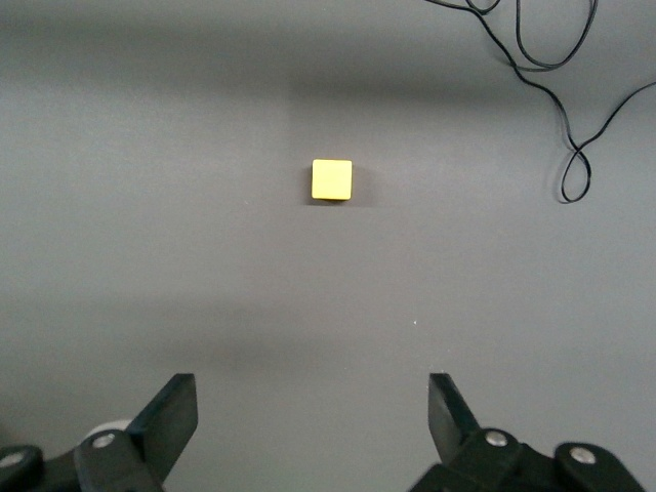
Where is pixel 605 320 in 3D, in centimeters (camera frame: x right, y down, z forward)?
(40.4, 10.7, 57.8)

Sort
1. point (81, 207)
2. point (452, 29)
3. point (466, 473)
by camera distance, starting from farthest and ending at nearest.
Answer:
point (81, 207) → point (452, 29) → point (466, 473)

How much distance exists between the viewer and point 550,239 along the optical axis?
566mm

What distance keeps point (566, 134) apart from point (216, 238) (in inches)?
20.30

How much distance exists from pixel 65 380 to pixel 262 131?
0.492 m

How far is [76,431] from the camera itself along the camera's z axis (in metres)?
0.621

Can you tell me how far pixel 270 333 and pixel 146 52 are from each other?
0.436 metres

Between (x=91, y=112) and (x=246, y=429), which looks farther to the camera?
(x=246, y=429)

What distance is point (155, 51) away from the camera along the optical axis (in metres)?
0.547

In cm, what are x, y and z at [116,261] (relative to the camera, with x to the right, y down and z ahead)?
(-31.9, 2.1, 58.7)

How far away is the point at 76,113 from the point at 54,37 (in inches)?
4.10

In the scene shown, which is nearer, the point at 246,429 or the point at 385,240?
the point at 385,240

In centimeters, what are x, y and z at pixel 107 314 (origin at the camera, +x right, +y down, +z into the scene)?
(-33.9, 10.1, 59.7)

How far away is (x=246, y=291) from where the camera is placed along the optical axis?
1.926 feet

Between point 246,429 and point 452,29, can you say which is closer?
point 452,29

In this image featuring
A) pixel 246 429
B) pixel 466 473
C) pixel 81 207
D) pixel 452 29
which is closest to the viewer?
pixel 466 473

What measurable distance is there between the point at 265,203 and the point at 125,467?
492 millimetres

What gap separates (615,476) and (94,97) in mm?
669

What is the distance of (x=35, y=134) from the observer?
1.857 feet

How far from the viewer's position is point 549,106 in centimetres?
54.4

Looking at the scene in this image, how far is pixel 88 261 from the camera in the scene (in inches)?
23.13

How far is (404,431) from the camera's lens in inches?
23.94

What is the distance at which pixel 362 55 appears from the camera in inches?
21.32
